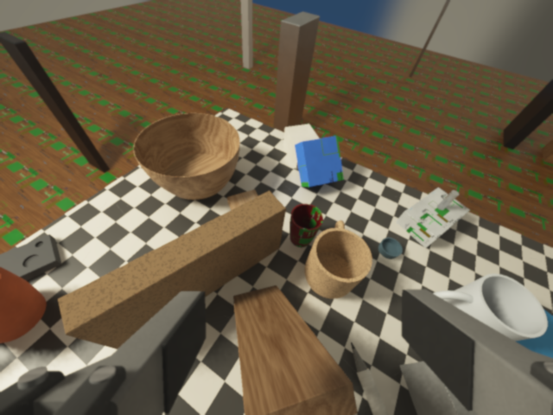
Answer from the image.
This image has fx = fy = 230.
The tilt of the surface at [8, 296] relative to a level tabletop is 89 deg.
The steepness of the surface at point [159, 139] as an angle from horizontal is 76 deg.
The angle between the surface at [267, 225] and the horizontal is 89 deg.
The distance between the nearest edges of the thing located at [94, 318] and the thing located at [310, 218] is 0.019 m.
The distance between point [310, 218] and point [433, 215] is 0.220 m.
